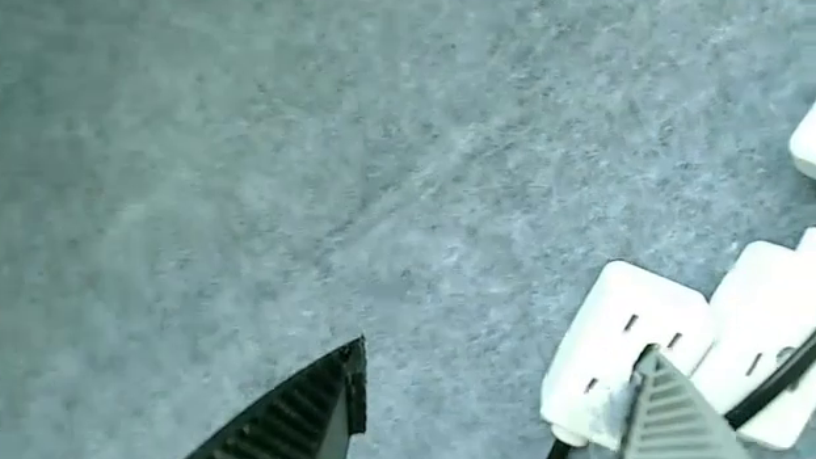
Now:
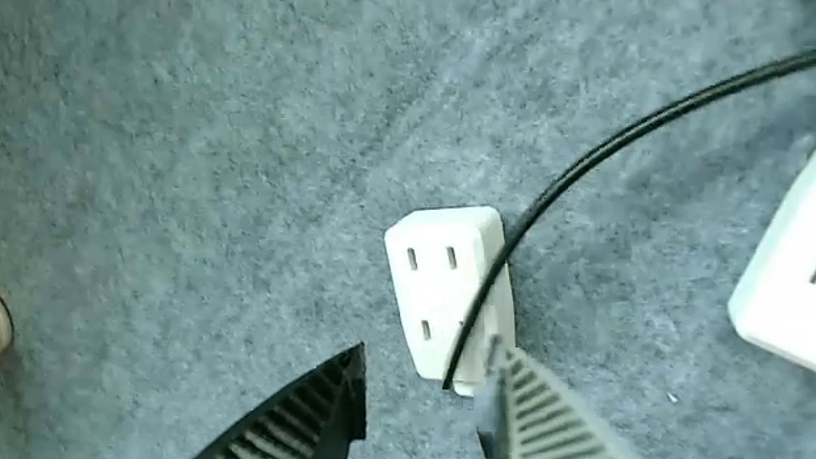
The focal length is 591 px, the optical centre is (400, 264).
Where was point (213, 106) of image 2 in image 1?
[151, 175]
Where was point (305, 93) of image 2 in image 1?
[268, 172]
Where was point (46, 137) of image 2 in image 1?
out of view
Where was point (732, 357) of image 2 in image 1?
hidden
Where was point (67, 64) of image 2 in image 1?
out of view
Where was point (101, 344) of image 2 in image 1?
out of view
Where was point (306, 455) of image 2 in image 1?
on the gripper
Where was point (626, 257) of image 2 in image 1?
hidden
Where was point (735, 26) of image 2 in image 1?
[684, 155]
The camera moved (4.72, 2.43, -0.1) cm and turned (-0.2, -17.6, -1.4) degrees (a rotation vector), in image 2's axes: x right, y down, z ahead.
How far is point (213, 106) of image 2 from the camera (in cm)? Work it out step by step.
Same point in image 1: (151, 175)
Lens distortion: small
Corrected for the turn = (151, 175) rotated by (0.2, 17.6, 1.4) degrees = (348, 176)
Shift in x = 348 − 213 = 135 px
Pixels from centre = 348 − 400 = -52 px
Depth = (focal length × move right − pixels from centre × move ahead) / shift = (591 × 4.72 − (-52) × (-0.1)) / 135 = (2789.52 − 5.2) / 135 = 2784.32 / 135 = 20.6 cm
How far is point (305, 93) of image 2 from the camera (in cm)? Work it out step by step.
Same point in image 1: (268, 172)
Lens distortion: small
Corrected for the turn = (268, 172) rotated by (0.2, 17.6, 1.4) degrees = (454, 171)
Shift in x = 454 − 305 = 149 px
Pixels from centre = 454 − 400 = 54 px
Depth = (focal length × move right − pixels from centre × move ahead) / shift = (591 × 4.72 − 54 × (-0.1)) / 149 = (2789.52 − (-5.4)) / 149 = 2794.92 / 149 = 18.8 cm
